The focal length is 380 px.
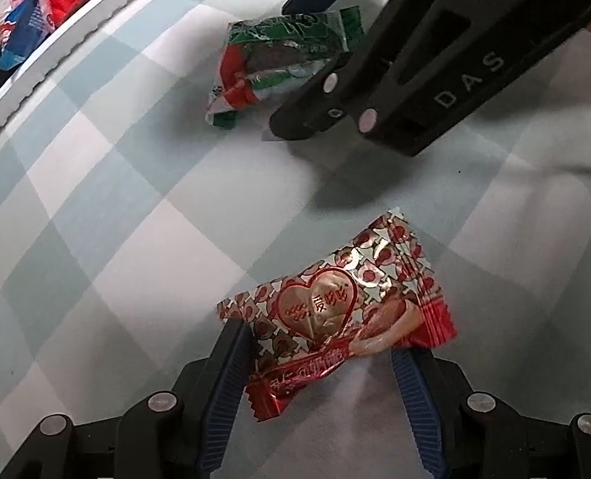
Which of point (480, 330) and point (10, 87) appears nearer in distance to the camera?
point (480, 330)

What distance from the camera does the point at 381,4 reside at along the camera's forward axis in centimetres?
18.8

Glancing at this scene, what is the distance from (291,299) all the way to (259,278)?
1.32 inches

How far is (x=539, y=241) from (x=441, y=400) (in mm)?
87

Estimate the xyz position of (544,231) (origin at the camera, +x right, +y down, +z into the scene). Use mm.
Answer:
(98, -3, 128)

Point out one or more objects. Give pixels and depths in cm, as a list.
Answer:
- red packet [339,316]: 10.6 cm

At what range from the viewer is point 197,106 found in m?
0.182

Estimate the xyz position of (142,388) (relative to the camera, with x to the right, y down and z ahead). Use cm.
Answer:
(-6.2, 6.0, 13.6)

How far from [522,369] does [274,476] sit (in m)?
0.096

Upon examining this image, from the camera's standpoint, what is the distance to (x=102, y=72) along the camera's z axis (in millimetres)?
213

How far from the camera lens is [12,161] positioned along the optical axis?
20.4cm

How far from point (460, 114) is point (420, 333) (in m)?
0.060

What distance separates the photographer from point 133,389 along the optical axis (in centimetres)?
13.7

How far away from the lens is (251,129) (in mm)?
170

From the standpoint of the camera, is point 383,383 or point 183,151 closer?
point 383,383

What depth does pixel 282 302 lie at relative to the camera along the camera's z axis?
114mm

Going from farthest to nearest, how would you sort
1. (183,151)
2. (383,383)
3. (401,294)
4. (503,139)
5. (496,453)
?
(183,151) > (503,139) > (383,383) > (401,294) > (496,453)

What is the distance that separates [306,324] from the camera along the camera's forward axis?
0.360 feet
